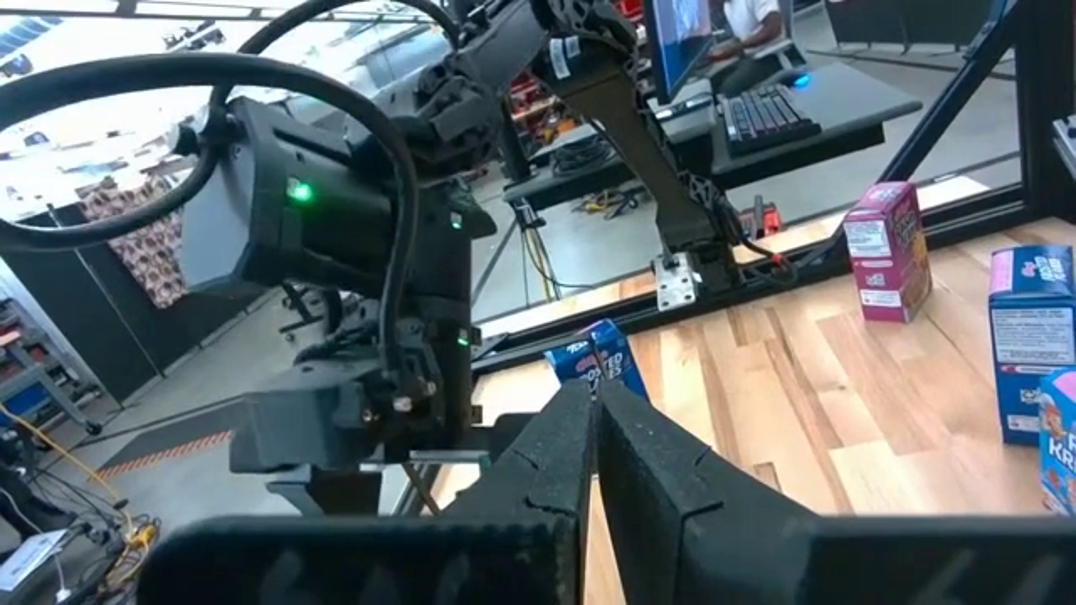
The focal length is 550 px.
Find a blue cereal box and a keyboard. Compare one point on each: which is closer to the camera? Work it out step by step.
Blue cereal box: at (1033, 303), depth ≈ 33.1 cm
Keyboard: at (767, 123), depth ≈ 105.3 cm
Comparison: 33.1 < 105.3
Answer: blue cereal box
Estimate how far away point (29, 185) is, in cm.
449.2
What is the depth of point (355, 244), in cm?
23.0
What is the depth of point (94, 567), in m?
2.491
